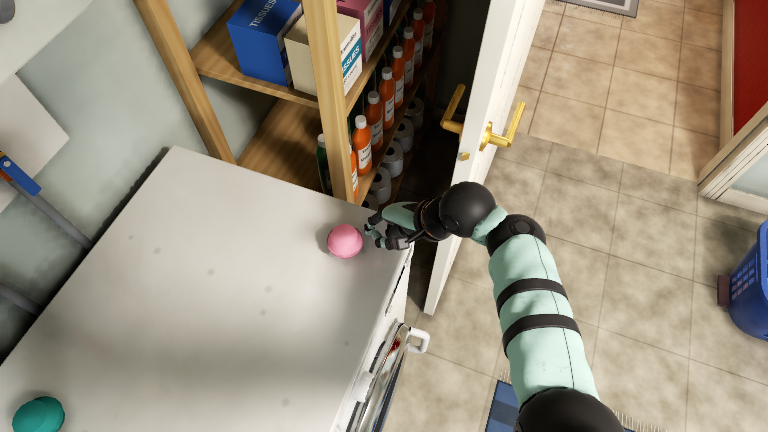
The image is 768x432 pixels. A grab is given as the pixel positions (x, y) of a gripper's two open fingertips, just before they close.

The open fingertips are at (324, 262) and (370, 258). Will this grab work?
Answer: No

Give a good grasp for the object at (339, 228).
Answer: [[322, 247], [368, 240]]

